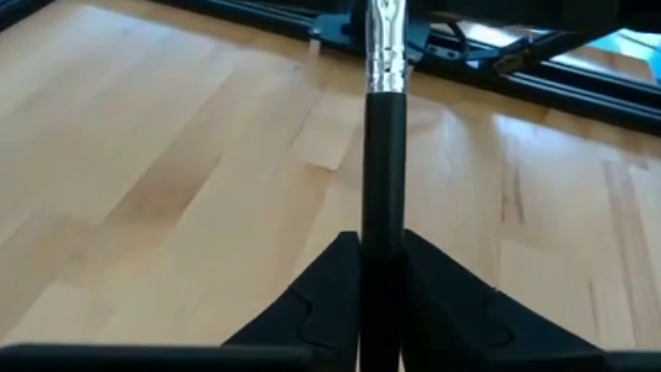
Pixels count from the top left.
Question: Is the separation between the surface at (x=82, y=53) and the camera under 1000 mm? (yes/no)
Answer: yes

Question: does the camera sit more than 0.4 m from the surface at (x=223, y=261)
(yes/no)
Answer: no

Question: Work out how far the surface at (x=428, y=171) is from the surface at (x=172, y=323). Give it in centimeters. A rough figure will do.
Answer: 25

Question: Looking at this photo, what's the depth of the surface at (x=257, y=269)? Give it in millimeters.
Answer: 326

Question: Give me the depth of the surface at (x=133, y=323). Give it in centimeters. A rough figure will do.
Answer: 29

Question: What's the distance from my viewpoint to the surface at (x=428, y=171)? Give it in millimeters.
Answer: 422

